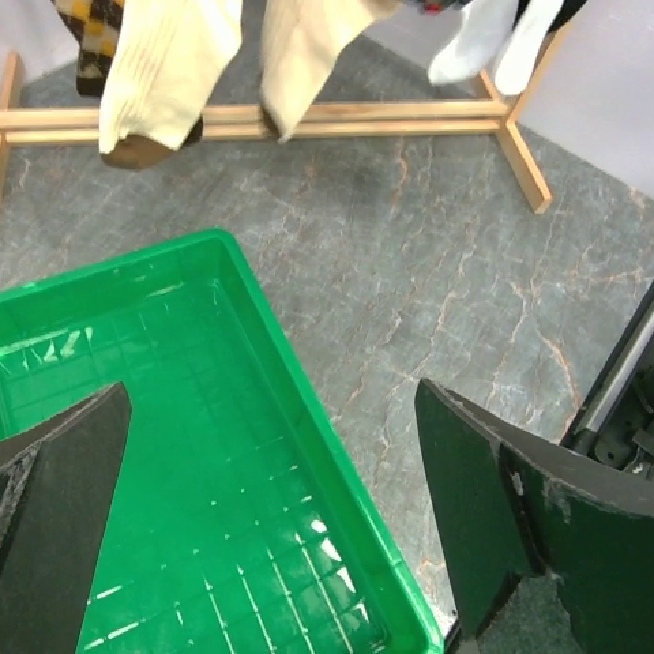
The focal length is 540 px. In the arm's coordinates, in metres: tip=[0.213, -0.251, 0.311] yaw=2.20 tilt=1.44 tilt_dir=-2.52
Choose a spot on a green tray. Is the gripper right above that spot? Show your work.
Green tray: pixel (247, 538)
Where the gripper would land: (247, 561)
Error right in the picture ≈ -0.001 m
Error up in the picture ≈ 0.016 m
Picture right, in the arm's axes = (cos(yaw), sin(yaw)) = (cos(2.20), sin(2.20)) = (-0.589, 0.808)
Picture up, in the arm's axes = (-sin(yaw), cos(yaw)) = (-0.808, -0.589)
Move = error right × picture right + error up × picture up = -0.001 × (-0.589, 0.808) + 0.016 × (-0.808, -0.589) = (-0.012, -0.010) m
Target = tip + move = (0.213, -0.251) + (-0.012, -0.010) = (0.201, -0.261) m
Distance to move = √((-0.012)² + (-0.010)²) = 0.016 m
Lined up (within 0.02 m)? 0.016 < 0.02, so yes
